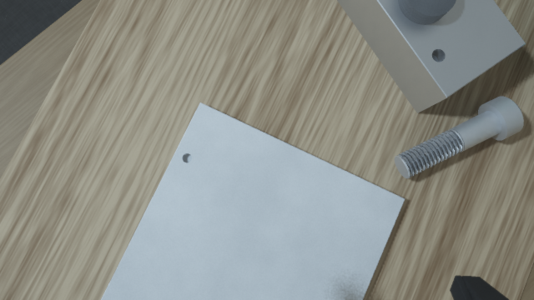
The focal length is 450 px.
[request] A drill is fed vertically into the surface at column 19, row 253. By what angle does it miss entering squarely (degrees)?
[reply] 0 degrees
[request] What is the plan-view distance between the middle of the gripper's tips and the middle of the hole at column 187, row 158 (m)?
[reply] 0.05 metres
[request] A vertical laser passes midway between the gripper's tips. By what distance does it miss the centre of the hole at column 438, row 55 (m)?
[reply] 0.15 metres
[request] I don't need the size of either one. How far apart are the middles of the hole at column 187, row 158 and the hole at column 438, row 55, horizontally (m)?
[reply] 0.15 metres
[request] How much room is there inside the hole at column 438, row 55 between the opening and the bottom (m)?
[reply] 0.01 metres
